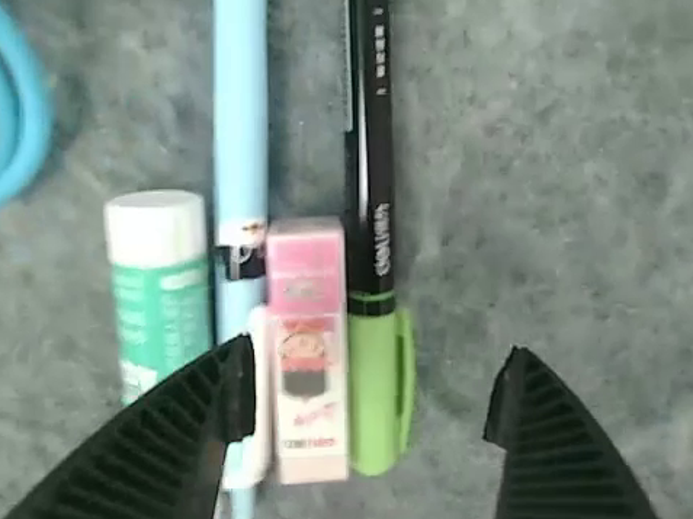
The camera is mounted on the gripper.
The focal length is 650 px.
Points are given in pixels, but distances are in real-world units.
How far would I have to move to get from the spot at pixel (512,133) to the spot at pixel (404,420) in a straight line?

7 cm

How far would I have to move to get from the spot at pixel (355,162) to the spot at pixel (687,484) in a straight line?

12 cm

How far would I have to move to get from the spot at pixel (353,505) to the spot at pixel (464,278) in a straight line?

7 cm

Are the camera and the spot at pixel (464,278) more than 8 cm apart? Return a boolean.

true

